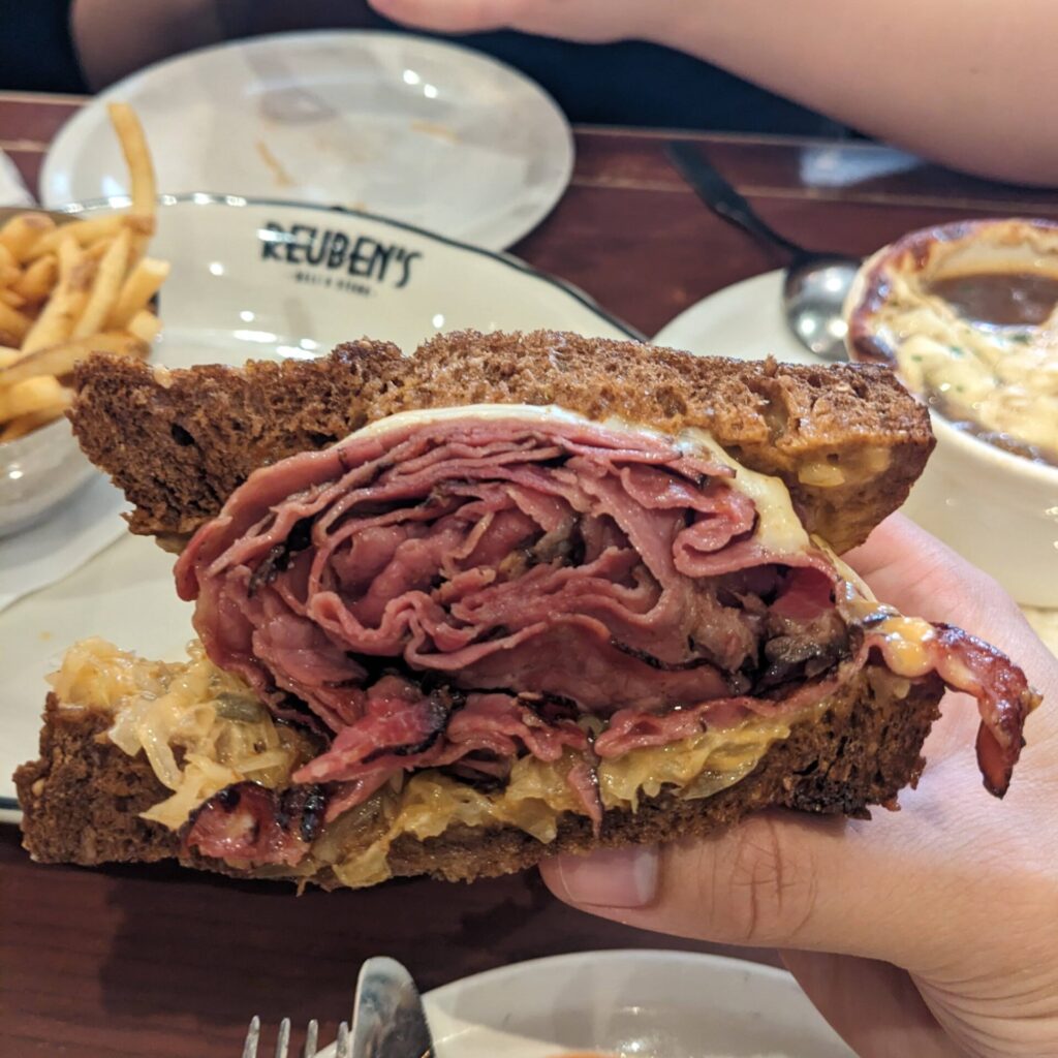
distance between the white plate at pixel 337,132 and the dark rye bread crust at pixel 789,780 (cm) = 32.9
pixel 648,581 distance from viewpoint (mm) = 200
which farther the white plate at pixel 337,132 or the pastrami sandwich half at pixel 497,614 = white plate
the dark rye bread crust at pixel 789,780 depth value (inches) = 8.4
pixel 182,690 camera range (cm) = 21.5
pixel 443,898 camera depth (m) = 0.261
